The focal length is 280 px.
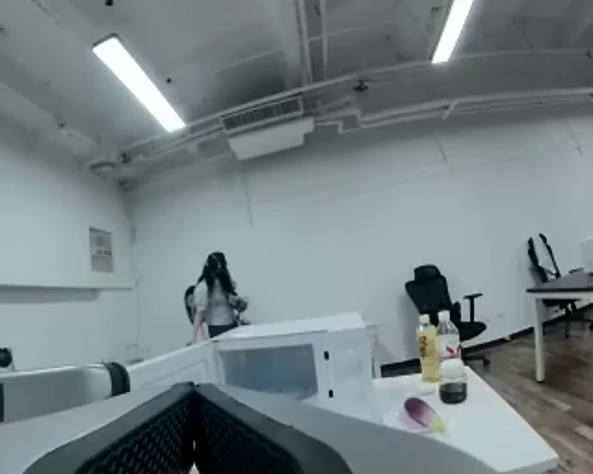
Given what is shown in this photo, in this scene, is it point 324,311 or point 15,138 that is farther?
point 324,311

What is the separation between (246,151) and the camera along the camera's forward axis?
3.268 meters

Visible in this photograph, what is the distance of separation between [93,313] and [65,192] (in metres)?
1.424

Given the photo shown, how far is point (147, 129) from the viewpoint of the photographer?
2.858 metres

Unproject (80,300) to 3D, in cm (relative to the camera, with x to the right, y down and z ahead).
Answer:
(-222.8, 69.1, 231.8)

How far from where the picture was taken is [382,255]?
337.8 cm

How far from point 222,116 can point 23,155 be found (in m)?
2.064

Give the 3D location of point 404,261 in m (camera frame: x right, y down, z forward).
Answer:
(1.248, 0.267, 3.363)

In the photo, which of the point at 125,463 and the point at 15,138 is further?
the point at 15,138

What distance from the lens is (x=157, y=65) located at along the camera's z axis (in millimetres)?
2205

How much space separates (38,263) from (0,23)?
6.860 ft

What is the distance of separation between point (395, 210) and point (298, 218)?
3.765 feet

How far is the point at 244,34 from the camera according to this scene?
7.438ft

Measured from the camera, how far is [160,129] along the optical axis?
289.6cm

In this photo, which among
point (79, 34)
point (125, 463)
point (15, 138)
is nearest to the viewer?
point (125, 463)

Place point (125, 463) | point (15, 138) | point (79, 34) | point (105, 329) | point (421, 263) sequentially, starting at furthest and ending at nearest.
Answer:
point (421, 263) > point (105, 329) > point (15, 138) > point (79, 34) > point (125, 463)

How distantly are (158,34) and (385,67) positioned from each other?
6.935ft

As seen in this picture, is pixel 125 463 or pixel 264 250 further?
pixel 264 250

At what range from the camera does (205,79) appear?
8.619 ft

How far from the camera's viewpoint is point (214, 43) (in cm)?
225.0

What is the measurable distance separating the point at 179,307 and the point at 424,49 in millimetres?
4602

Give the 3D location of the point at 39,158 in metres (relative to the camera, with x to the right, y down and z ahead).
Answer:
(-2.461, -0.844, 1.950)

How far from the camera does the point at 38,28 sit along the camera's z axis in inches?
47.49
